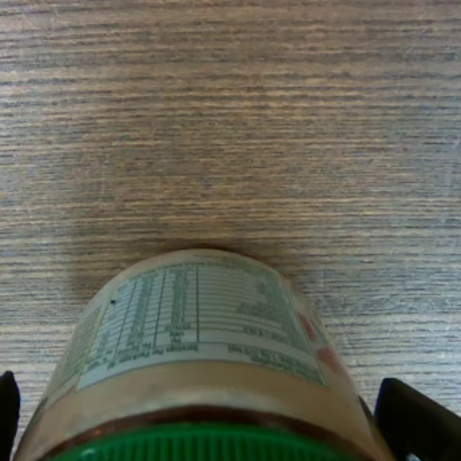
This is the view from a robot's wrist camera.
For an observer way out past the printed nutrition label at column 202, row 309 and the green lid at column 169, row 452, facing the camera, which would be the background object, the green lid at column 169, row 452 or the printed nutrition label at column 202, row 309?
the green lid
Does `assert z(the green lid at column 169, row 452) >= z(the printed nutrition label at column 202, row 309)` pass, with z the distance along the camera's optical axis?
no
